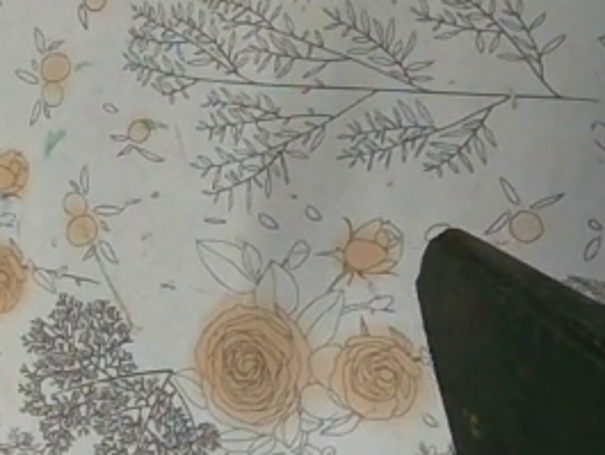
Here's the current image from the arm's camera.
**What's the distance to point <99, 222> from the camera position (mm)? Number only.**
350

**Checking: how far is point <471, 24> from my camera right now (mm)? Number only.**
309

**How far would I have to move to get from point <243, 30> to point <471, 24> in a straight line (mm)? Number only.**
75

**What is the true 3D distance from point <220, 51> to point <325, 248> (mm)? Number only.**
75

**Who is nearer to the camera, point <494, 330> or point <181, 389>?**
point <494, 330>

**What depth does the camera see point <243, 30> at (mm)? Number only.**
332

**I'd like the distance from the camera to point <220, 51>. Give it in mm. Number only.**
335

